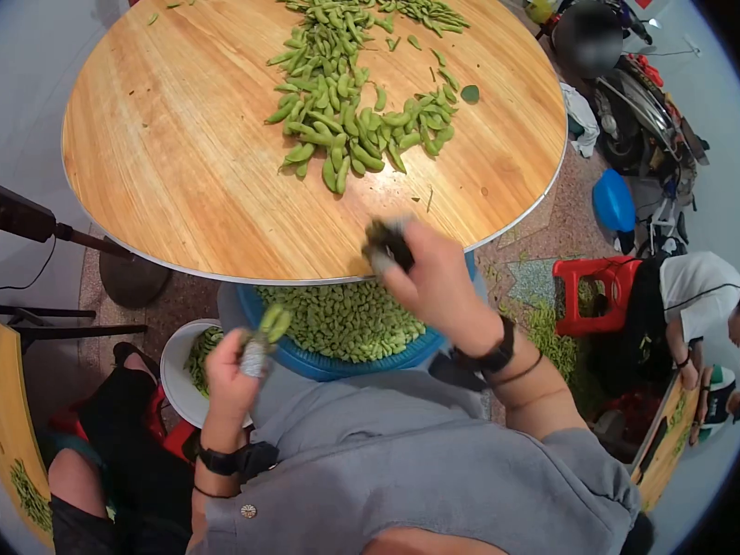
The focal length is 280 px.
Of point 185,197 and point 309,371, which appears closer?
point 185,197

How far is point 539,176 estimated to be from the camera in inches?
14.63

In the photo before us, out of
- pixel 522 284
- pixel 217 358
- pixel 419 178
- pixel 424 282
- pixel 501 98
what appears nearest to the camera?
pixel 424 282

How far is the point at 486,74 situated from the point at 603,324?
1138mm

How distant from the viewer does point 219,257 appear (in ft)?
0.923

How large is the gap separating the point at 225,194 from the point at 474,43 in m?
0.550

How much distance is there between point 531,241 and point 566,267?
234 mm

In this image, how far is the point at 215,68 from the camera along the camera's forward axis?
0.982ft

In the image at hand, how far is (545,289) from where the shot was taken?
1.230 meters

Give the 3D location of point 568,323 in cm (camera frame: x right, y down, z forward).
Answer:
(97.4, 23.3, 112.2)

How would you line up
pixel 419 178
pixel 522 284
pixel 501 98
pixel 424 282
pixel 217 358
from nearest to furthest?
pixel 424 282 → pixel 217 358 → pixel 419 178 → pixel 501 98 → pixel 522 284

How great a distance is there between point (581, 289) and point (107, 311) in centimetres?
241.3

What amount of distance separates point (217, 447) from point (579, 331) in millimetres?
1417

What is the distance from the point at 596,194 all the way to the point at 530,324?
38.63 inches

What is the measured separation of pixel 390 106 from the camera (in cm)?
33.8

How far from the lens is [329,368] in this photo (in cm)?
46.3

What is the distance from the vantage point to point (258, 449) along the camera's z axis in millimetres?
290

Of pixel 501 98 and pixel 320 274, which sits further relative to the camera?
pixel 501 98

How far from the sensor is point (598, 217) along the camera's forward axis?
130.0cm

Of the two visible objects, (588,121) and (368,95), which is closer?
(368,95)

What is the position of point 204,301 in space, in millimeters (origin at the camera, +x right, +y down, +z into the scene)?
(-650, 102, 986)

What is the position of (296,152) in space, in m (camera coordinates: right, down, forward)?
(-0.083, -0.144, 0.297)

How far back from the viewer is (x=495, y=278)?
3.902ft
